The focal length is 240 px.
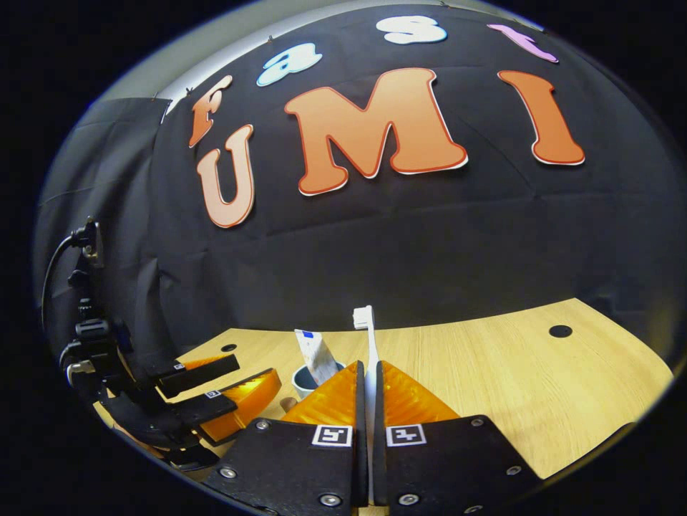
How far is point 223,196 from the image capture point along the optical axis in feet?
1.854

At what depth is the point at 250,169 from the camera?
1.653 feet

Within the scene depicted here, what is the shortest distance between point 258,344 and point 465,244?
54.8 cm

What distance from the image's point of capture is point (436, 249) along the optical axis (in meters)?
0.405

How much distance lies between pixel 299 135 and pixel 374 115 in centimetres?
16.9

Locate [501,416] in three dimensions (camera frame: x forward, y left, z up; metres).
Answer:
(0.160, -0.183, -0.216)

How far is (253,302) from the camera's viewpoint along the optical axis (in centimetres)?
61.7

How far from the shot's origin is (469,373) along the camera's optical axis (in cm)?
26.8

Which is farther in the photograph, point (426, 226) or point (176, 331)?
point (176, 331)

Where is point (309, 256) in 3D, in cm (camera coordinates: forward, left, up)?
(50.7, 7.6, 0.5)

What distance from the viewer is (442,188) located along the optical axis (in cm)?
36.6

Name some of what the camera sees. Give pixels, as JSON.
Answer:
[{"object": "slim white plastic toothbrush", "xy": [373, 357]}]

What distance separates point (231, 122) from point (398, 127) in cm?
47.7

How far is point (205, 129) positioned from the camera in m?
0.537

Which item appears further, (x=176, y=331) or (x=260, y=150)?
(x=176, y=331)

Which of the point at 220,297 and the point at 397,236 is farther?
the point at 220,297

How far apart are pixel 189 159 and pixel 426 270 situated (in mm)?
831

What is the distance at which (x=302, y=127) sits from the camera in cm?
42.1
